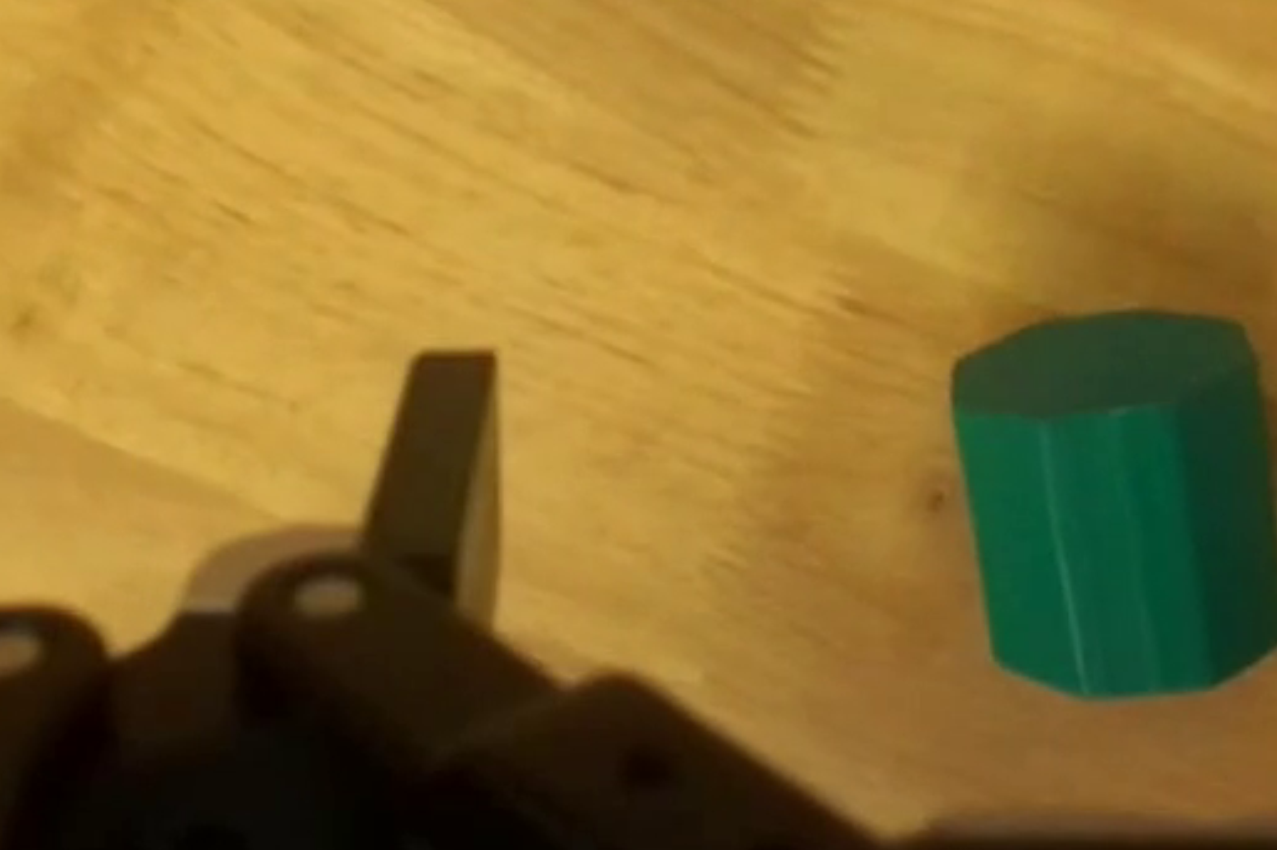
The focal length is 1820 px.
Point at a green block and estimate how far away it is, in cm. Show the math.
Location: (1124, 509)
Edge pixels: (1096, 316), (1144, 697)
Apparent span = √((1144 − 1096)² + (697 − 316)²) = 384 px
True span ≈ 5.0 cm
Distance = focal length × true span / apparent span = 1820 × 5.0 / 384 = 23.7 cm
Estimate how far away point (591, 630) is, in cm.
27.8
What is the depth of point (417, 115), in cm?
26.5
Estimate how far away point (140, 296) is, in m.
0.280
